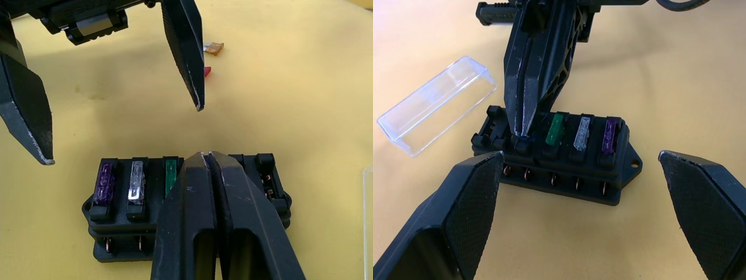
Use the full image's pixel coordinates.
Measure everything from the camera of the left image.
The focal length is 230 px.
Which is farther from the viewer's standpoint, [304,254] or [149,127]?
[149,127]

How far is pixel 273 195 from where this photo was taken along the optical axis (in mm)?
119

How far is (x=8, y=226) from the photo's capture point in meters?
0.121

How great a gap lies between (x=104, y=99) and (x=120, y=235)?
4.57 inches

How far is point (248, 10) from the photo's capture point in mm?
281

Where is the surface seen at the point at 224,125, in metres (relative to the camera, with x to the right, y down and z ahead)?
(0.027, -0.009, 0.167)

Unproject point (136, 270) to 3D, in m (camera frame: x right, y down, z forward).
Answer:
(-0.025, 0.066, 0.114)

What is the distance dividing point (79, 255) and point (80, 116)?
0.320 ft

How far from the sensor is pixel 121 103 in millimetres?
181

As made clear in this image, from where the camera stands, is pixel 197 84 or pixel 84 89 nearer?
pixel 197 84

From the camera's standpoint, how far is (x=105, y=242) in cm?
10.8

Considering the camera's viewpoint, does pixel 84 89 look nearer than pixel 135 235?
No

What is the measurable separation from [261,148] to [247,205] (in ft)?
0.325

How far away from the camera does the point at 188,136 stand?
0.160 metres

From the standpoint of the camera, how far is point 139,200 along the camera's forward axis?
0.100 m

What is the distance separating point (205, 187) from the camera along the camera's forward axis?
0.222 ft

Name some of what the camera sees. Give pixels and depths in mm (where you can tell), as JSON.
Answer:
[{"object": "red fuse", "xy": [206, 72]}, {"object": "orange fuse", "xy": [213, 49], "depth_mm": 223}]

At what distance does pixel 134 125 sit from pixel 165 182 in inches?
2.66
